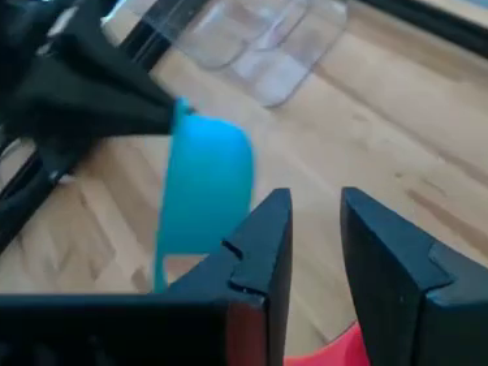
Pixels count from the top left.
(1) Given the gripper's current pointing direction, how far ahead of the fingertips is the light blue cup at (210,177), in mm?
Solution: 72
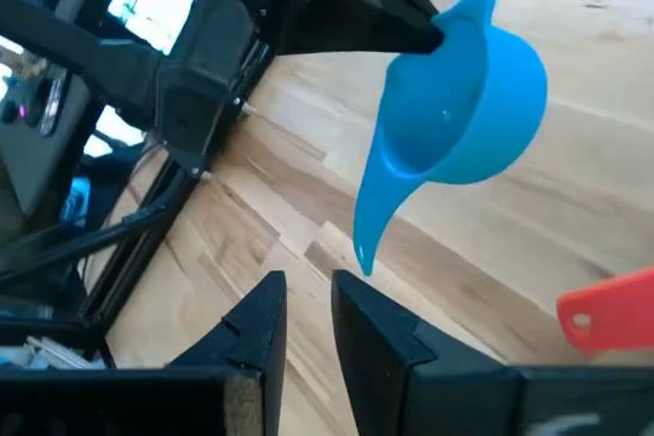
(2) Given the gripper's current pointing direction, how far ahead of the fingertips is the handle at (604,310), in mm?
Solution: 84
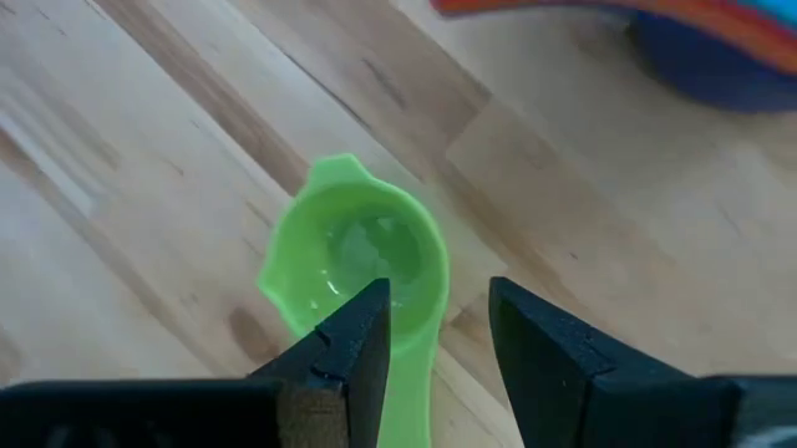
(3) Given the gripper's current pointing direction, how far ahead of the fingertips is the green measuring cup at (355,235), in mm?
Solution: 56
